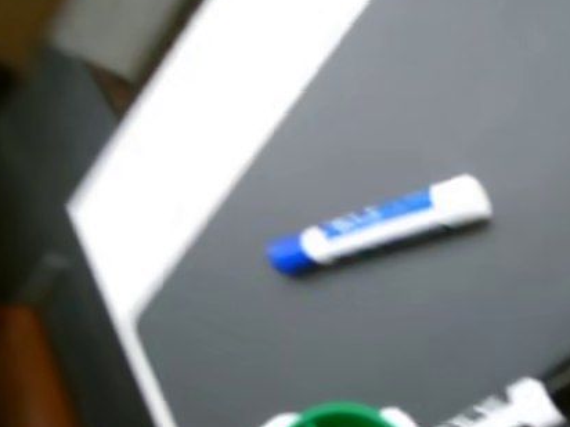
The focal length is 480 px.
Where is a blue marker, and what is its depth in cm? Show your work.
Position in the image: (377, 225)
Edges: (372, 206), (383, 246)
Span in pixels = sqrt((383 - 372)^2 + (246 - 206)^2) = 41 px
Actual span ≈ 2.1 cm
Distance = focal length * actual span / span in pixels = 480 * 2.1 / 41 = 24.6 cm
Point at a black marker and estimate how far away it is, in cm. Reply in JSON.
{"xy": [527, 409], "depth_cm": 18.8}
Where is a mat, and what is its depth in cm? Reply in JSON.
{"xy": [561, 55], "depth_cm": 21.4}
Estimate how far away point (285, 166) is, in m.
0.30
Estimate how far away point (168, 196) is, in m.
0.36
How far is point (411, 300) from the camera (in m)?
0.24
